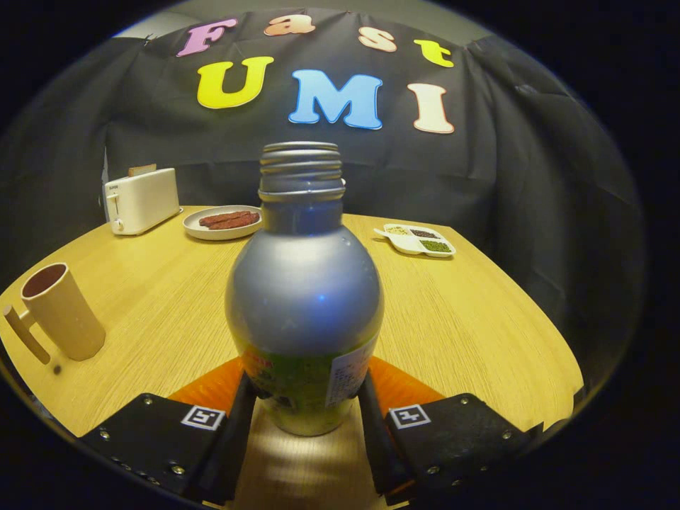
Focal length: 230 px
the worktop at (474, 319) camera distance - 26.9 cm
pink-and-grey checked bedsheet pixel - No pink-and-grey checked bedsheet visible
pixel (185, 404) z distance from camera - 5.9 cm
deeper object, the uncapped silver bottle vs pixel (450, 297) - Pixel (450, 297)
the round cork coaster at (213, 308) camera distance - Not in the image
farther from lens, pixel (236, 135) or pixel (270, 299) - Pixel (236, 135)
